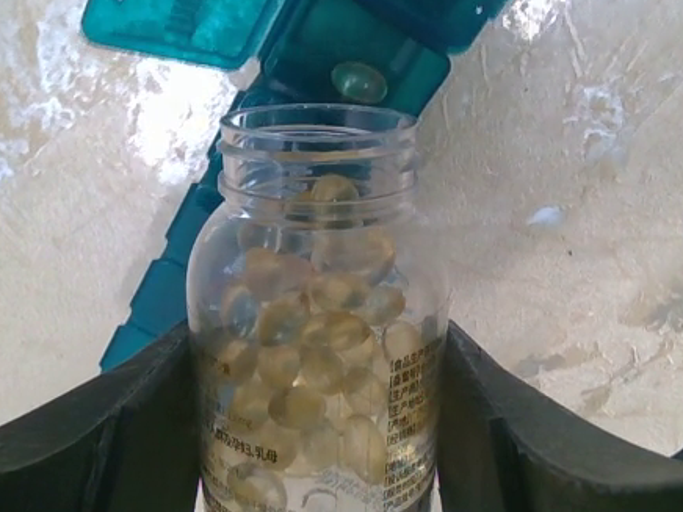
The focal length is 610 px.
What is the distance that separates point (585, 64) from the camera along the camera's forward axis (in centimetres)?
15.3

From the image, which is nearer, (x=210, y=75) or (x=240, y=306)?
(x=240, y=306)

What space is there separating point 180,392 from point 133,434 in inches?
0.94

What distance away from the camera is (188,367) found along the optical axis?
12.0 centimetres

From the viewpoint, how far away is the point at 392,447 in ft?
0.370

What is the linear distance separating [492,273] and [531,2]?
0.267 ft

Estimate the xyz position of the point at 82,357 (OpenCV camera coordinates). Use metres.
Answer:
(-0.095, 0.037, 0.228)

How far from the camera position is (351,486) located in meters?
0.111

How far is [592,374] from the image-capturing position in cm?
21.0

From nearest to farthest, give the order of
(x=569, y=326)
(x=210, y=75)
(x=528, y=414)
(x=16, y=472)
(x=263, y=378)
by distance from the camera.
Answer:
(x=16, y=472), (x=528, y=414), (x=263, y=378), (x=210, y=75), (x=569, y=326)

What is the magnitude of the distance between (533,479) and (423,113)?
0.388 feet

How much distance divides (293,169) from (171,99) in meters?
0.082

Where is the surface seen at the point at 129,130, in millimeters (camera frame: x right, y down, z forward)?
(-61, -36, 175)

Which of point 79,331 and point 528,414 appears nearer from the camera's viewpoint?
point 528,414

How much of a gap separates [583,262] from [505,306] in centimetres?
2.8

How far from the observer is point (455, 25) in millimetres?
129

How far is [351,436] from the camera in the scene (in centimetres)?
10.9

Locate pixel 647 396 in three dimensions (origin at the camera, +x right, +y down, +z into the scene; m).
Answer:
(0.108, 0.050, 0.214)

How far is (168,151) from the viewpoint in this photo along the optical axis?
0.177 meters

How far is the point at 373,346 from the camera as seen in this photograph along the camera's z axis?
10.7 centimetres

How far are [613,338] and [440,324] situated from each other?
4.24 inches

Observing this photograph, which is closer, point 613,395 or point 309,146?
point 309,146

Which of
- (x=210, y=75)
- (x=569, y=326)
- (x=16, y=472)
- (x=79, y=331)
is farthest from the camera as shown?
(x=79, y=331)
